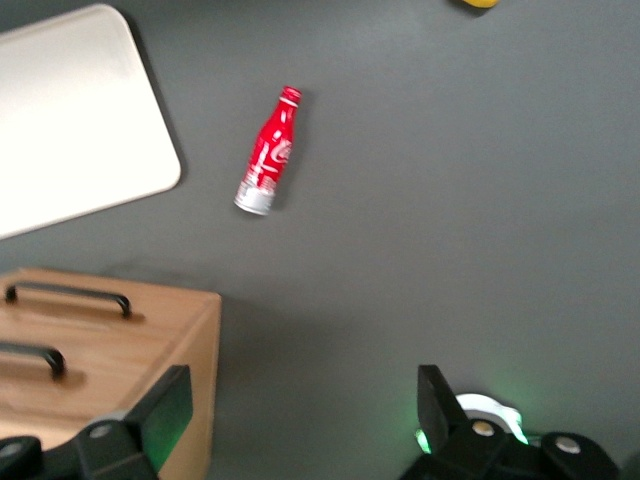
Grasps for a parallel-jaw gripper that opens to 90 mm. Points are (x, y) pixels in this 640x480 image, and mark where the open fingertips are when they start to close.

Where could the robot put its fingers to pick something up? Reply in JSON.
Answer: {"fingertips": [[250, 142], [295, 159]]}

